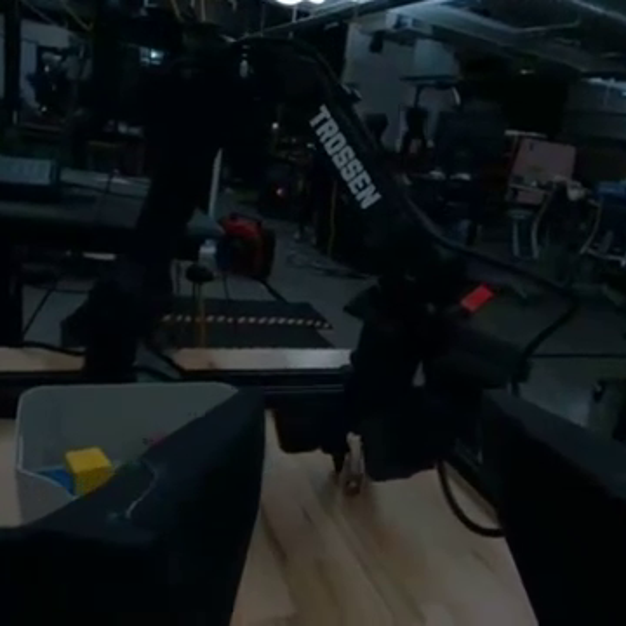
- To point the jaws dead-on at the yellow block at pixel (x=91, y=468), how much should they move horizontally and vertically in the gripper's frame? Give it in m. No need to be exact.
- Left 0.21 m, down 0.23 m.
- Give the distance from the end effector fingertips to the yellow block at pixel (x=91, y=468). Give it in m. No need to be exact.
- Approximately 0.43 m.
